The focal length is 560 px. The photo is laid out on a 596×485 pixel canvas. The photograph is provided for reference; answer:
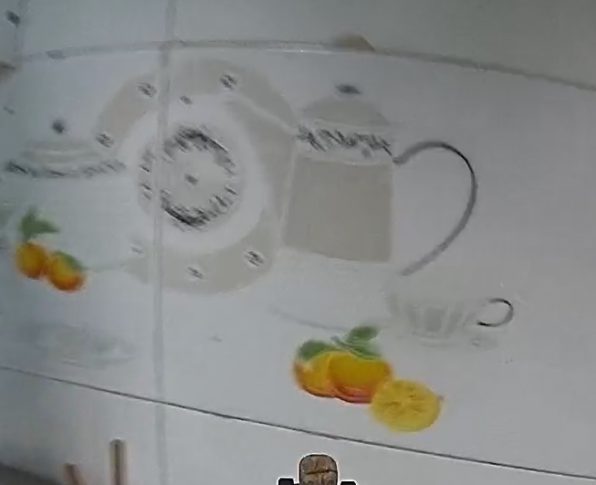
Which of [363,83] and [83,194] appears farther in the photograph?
[83,194]

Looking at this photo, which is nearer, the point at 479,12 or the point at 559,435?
the point at 479,12

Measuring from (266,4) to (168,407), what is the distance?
0.286 metres

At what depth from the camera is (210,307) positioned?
0.369m

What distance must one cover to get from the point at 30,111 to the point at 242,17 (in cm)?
16.9

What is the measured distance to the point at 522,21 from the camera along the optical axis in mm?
290

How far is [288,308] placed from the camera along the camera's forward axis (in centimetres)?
35.6

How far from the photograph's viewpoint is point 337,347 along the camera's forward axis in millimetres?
354

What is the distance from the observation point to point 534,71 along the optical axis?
0.294 metres

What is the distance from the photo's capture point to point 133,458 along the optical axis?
0.412 metres

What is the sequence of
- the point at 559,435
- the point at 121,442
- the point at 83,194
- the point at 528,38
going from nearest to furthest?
the point at 528,38
the point at 559,435
the point at 83,194
the point at 121,442

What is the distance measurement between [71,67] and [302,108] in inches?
6.56

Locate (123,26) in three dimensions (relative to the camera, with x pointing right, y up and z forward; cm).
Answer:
(-11.4, 14.8, 34.4)

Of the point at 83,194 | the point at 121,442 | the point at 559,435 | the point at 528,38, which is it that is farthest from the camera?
the point at 121,442

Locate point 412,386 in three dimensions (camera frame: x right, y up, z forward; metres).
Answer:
(0.073, -0.091, 0.347)

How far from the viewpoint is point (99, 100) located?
1.175 feet

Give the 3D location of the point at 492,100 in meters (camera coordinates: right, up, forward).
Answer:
(0.109, 0.085, 0.303)

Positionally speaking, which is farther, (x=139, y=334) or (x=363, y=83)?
(x=139, y=334)

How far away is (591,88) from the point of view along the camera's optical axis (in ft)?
0.943

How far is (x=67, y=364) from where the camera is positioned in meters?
0.408

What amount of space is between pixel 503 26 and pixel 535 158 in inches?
3.14

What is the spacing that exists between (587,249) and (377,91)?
0.505 ft

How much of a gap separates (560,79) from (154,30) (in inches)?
9.75
